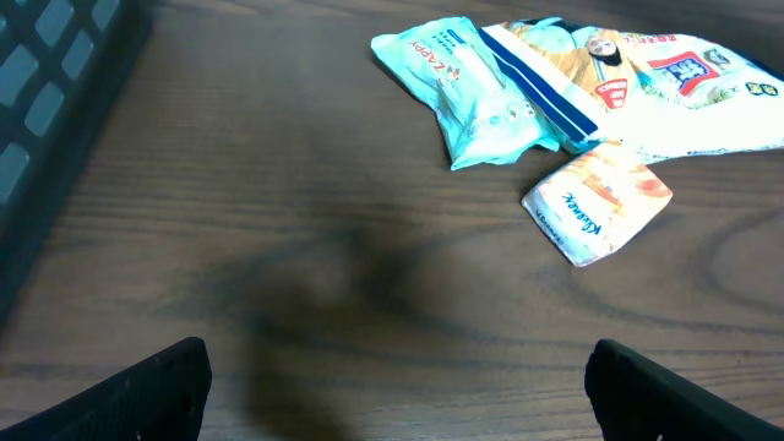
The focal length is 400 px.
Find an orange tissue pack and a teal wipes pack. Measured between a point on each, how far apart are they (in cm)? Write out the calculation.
Orange tissue pack: pixel (598, 201), depth ≈ 23.5 cm
Teal wipes pack: pixel (472, 85), depth ≈ 25.5 cm
Offset in the image plane ≈ 10.4 cm
Depth offset = 25.5 - 23.5 = 2.0 cm
Straight-line distance = sqrt(offset in the image plane^2 + depth offset^2) = sqrt(10.4^2 + 2.0^2) = 10.6 cm
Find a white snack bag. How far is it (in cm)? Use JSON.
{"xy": [663, 85], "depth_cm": 26.3}
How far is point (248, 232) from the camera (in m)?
0.228
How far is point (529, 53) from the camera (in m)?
0.266
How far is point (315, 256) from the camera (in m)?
0.227
